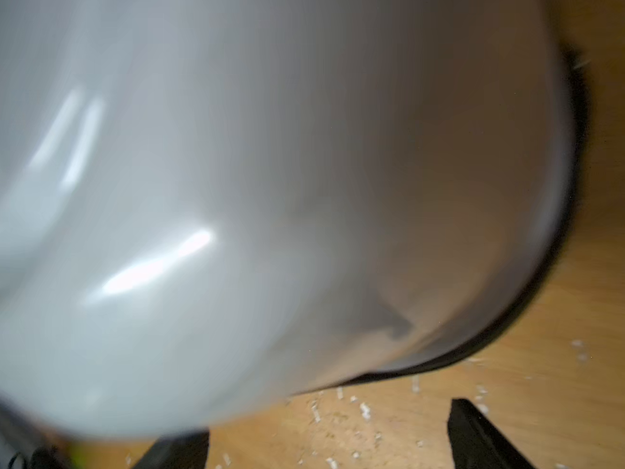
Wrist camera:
Depth of the surface at x=204, y=421 from the viewer? In centimetres, please.
=> Estimated at 9.9 centimetres.
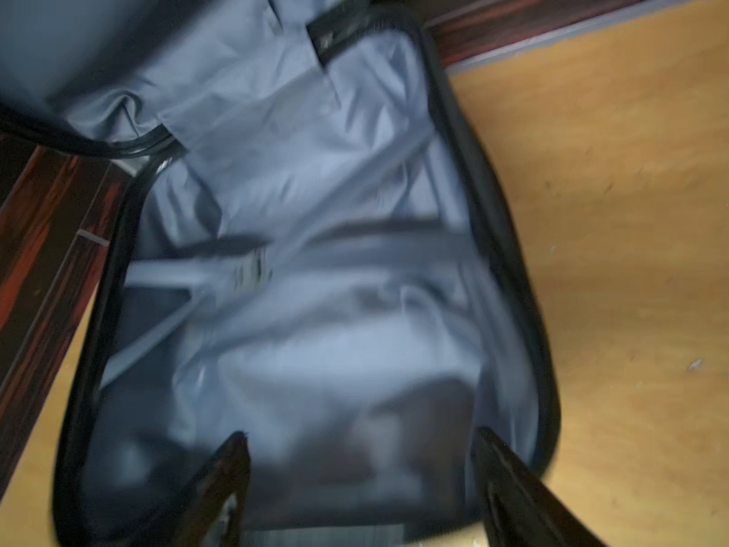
Depth of the surface at x=580, y=239 from the viewer? In centimetres, please.
=> Estimated at 27.8 centimetres.
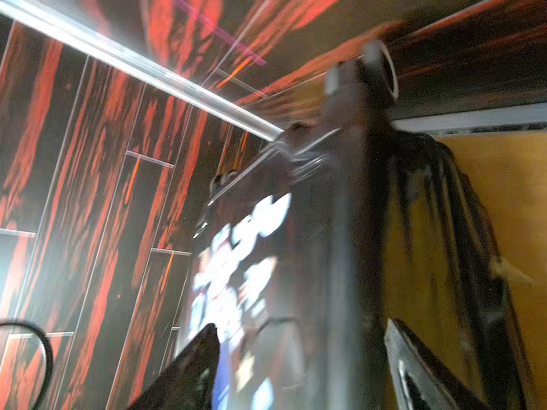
Depth of the surface at x=171, y=111 from the viewer? In centimetres, please.
=> Estimated at 65.0 centimetres.
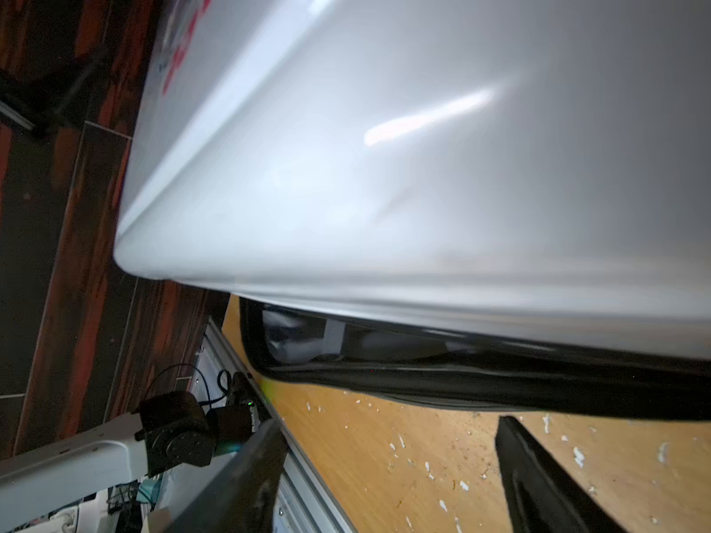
Depth of the surface at x=186, y=472 from the viewer? In centimetres, please.
=> Estimated at 69.7 centimetres.
